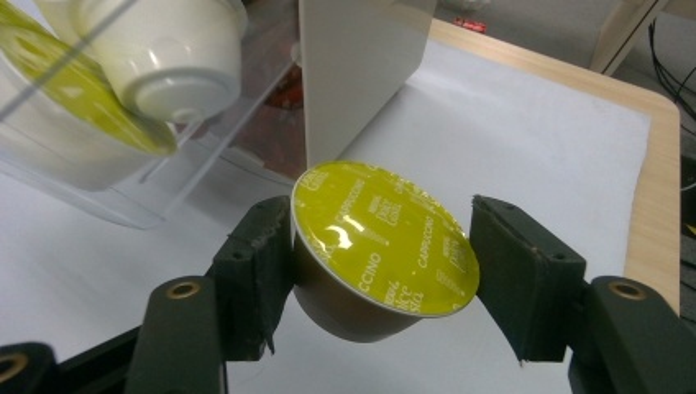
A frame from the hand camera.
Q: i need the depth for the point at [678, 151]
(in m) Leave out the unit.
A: 0.285
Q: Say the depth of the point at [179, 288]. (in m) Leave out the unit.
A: 0.066
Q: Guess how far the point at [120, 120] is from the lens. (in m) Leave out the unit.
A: 0.106
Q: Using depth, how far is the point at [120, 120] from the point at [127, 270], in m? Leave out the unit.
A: 0.125
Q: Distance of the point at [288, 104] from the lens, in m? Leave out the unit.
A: 0.168
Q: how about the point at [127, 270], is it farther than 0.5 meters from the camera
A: nope
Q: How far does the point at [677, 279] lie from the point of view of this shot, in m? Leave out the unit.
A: 0.218
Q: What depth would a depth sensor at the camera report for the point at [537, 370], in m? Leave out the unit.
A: 0.182
